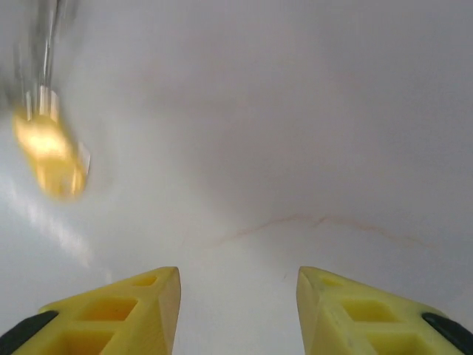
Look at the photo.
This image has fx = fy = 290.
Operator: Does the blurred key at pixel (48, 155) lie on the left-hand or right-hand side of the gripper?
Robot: Left for the blurred key at pixel (48, 155).
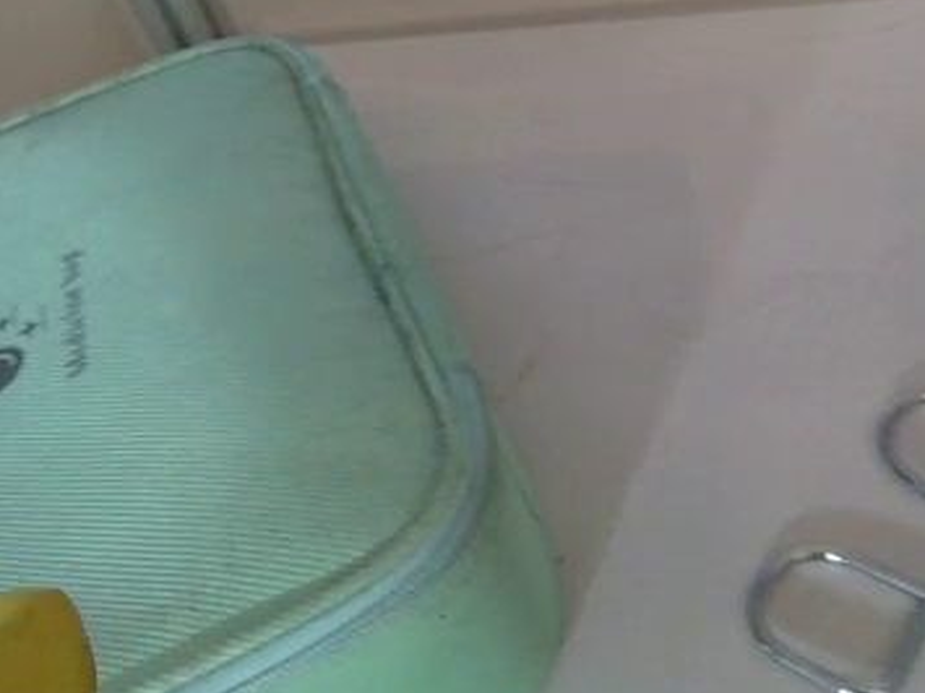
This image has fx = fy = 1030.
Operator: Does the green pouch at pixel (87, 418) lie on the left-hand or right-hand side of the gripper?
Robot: Left for the green pouch at pixel (87, 418).
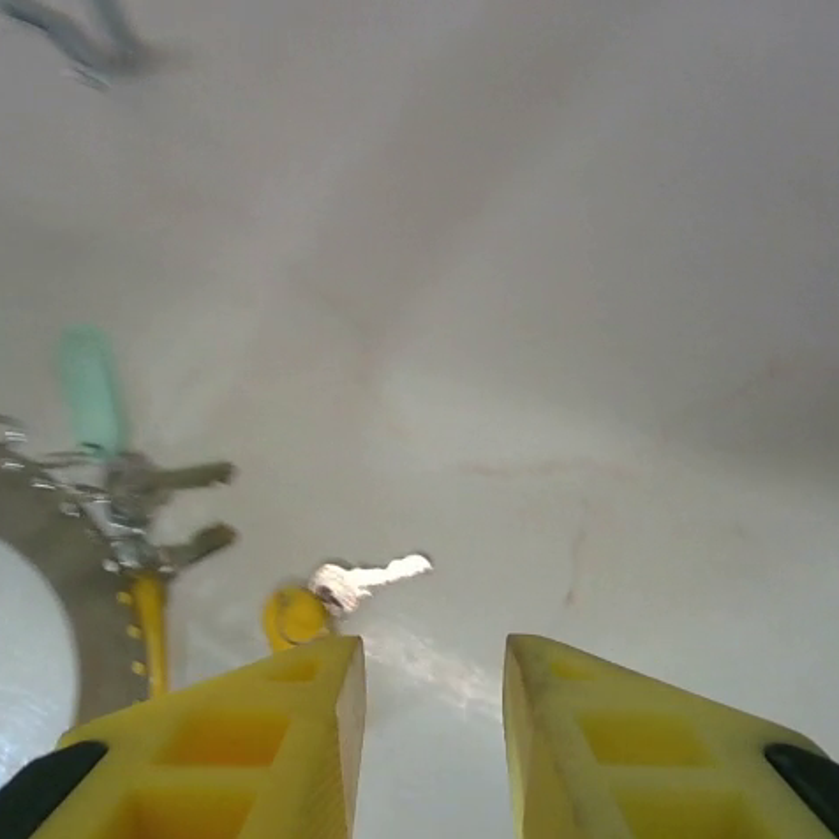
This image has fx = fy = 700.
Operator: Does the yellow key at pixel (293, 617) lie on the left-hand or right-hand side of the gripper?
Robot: Left for the yellow key at pixel (293, 617).
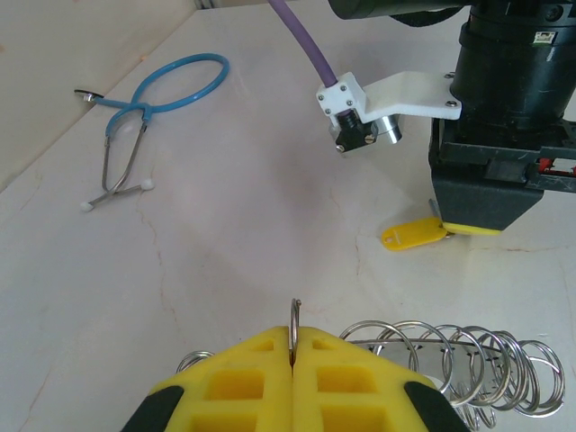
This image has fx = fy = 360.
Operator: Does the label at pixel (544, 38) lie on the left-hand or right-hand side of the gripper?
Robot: Right for the label at pixel (544, 38).
